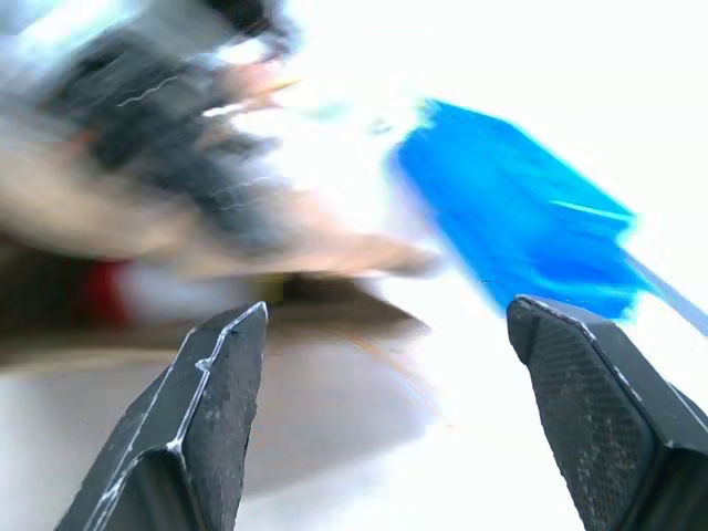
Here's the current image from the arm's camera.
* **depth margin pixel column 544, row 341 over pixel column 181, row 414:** 26mm
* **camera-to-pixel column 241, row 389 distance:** 83mm
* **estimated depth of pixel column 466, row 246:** 507mm
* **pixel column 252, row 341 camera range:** 93mm
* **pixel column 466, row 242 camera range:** 511mm
